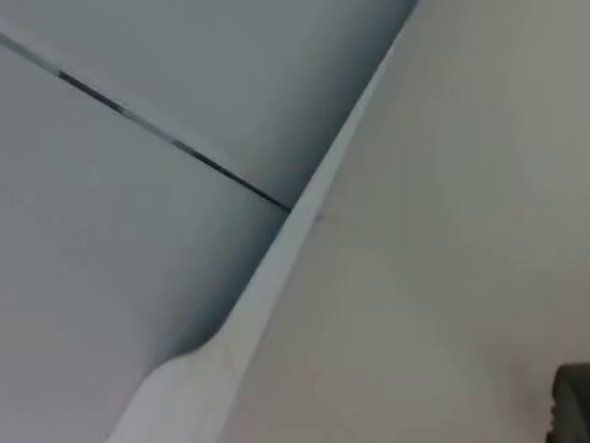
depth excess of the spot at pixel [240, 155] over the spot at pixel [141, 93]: 7.2 centimetres
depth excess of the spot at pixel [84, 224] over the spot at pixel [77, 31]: 5.6 centimetres
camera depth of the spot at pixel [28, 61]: 35.6 centimetres
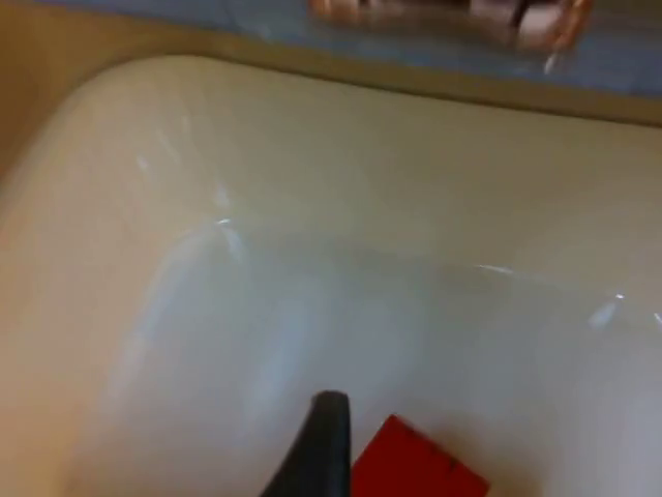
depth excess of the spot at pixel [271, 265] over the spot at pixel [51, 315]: 7.5 centimetres
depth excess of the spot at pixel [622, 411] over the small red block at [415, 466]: 4.7 centimetres
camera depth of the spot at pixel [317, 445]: 9.3 centimetres
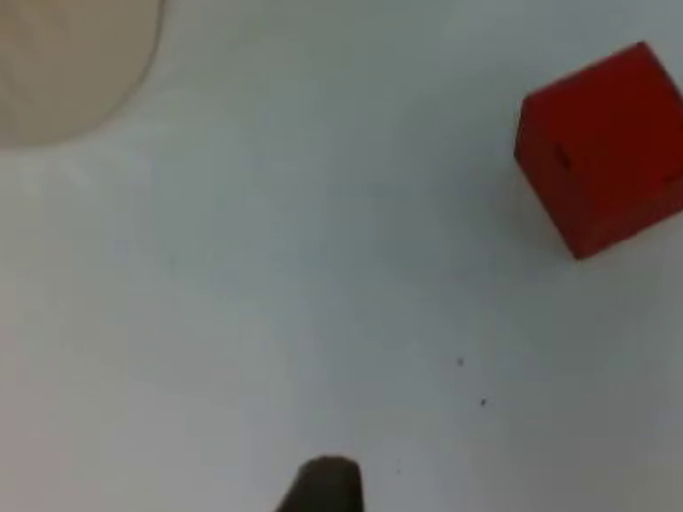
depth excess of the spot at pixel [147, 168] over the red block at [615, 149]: 6.7 centimetres
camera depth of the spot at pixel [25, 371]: 39.6 centimetres
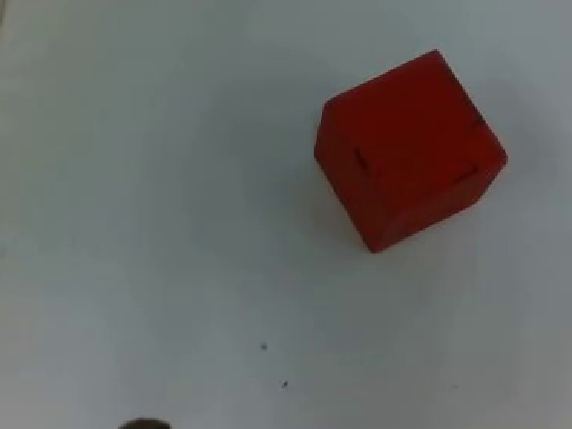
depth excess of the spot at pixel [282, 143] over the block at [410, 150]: 5.6 centimetres
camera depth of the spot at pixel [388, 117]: 34.6 centimetres
